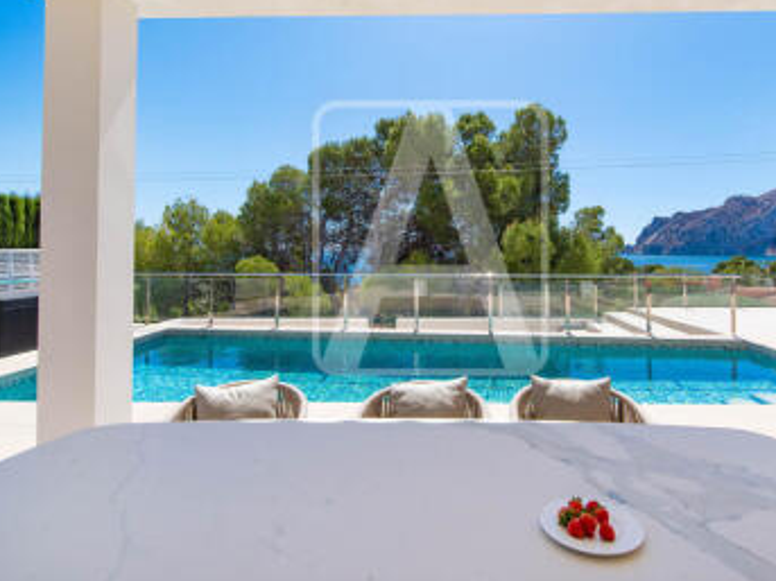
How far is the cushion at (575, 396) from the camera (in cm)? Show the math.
Edge pixels: (527, 398), (614, 400)
Physical size ≈ 36.9 cm
Apparent size = sqrt((614 - 527)^2 + (400 - 398)^2) = 87 px
Focal length ≈ 450 px
Depth = focal length * physical size / apparent size = 450 * 36.9 / 87 = 190.9 cm
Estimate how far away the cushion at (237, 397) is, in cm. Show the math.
Edge pixels: (193, 398), (278, 396)
Physical size ≈ 36.0 cm
Apparent size = sqrt((278 - 193)^2 + (398 - 396)^2) = 85 px
Depth = focal length * physical size / apparent size = 450 * 36.0 / 85 = 190.6 cm
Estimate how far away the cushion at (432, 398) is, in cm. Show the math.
Edge pixels: (382, 399), (467, 398)
Physical size ≈ 36.1 cm
Apparent size = sqrt((467 - 382)^2 + (399 - 398)^2) = 85 px
Depth = focal length * physical size / apparent size = 450 * 36.1 / 85 = 191.1 cm
